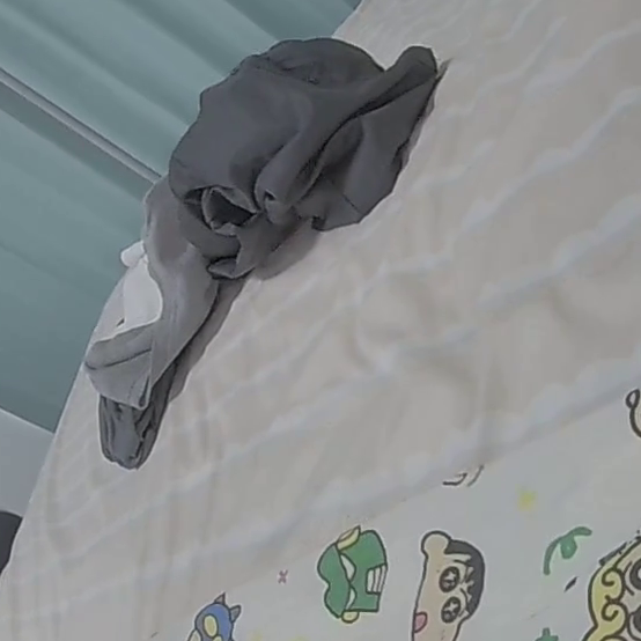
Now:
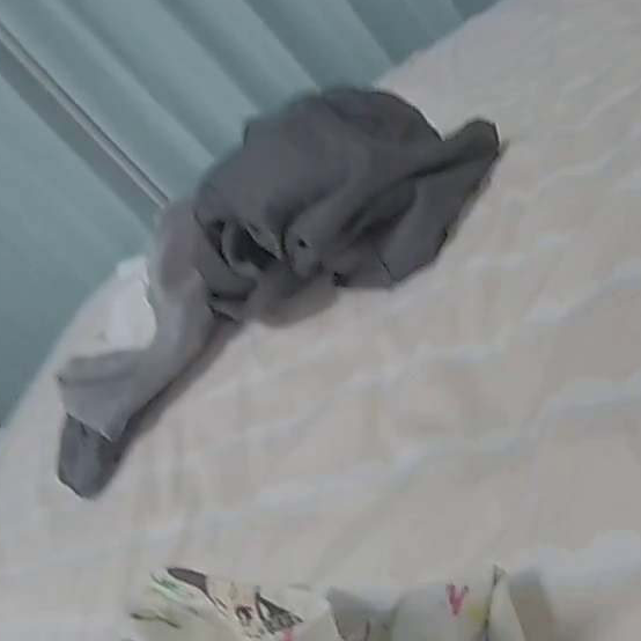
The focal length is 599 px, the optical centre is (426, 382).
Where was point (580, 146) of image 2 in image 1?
[509, 53]
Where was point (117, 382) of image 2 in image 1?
[139, 358]
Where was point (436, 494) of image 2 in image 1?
[403, 389]
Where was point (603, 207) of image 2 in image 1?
[527, 106]
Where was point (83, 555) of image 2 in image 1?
[135, 518]
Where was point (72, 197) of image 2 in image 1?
[73, 201]
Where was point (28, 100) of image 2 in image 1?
[11, 118]
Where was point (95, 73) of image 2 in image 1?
[69, 78]
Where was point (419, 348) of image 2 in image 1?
[384, 268]
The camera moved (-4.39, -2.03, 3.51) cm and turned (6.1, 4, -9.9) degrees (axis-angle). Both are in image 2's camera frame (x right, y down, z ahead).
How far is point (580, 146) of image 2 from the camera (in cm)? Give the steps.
Match in image 1: (509, 53)
Lens distortion: too large to triangulate
Estimated depth ≈ 43.8 cm
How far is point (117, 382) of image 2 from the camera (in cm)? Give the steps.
Match in image 1: (139, 358)
Lens distortion: too large to triangulate
Estimated depth ≈ 60.7 cm
